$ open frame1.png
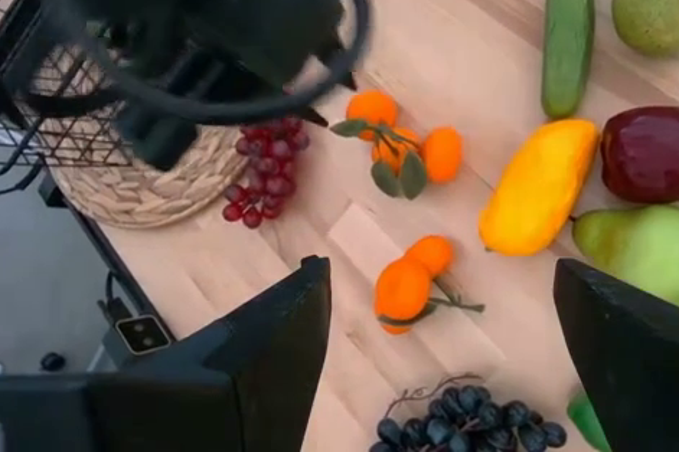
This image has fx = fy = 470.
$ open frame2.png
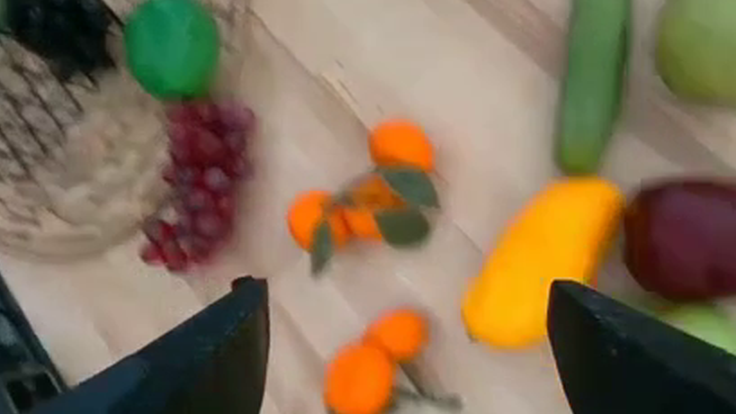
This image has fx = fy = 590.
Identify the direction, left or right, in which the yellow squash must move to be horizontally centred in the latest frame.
Left

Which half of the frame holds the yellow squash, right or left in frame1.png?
Right

